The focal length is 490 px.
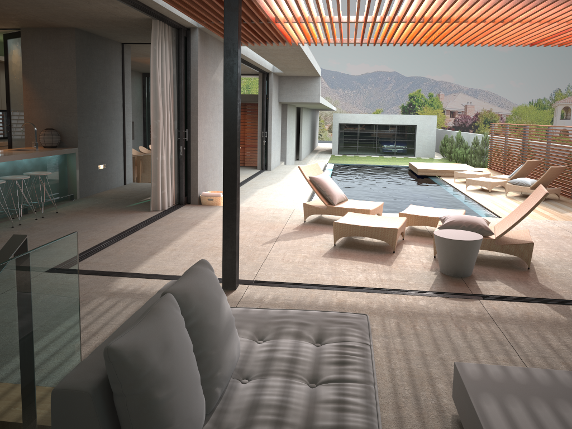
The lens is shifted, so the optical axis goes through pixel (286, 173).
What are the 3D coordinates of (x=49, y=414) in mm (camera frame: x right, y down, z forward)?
(-1008, 1030, 2108)

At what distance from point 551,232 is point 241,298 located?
496 centimetres

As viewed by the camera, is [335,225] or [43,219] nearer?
[335,225]

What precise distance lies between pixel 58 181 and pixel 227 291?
17.6 feet

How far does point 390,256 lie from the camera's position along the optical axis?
18.3ft

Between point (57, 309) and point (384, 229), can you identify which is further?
point (384, 229)

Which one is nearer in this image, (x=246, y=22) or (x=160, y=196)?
(x=246, y=22)

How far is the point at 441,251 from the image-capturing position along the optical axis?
16.1ft

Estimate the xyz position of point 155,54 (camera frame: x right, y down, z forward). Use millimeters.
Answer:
(-1985, -1805, 7512)

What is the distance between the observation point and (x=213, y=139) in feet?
30.6

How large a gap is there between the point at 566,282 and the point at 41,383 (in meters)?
4.63

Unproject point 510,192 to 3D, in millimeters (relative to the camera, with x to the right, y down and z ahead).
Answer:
(5835, 503, 12811)

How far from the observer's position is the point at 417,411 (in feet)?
8.51

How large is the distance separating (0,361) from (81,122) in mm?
7571

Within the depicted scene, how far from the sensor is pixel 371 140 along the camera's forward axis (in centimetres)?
3321

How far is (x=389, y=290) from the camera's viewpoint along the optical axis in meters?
4.41

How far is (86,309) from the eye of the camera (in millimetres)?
3838

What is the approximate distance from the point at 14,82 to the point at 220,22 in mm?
4737

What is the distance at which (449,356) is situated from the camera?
3202mm

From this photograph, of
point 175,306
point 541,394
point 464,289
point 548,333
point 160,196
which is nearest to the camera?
point 175,306

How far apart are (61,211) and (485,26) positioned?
6653 mm

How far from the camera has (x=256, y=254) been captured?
5.53m

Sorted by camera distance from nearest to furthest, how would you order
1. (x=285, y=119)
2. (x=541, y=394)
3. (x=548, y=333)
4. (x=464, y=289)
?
1. (x=541, y=394)
2. (x=548, y=333)
3. (x=464, y=289)
4. (x=285, y=119)
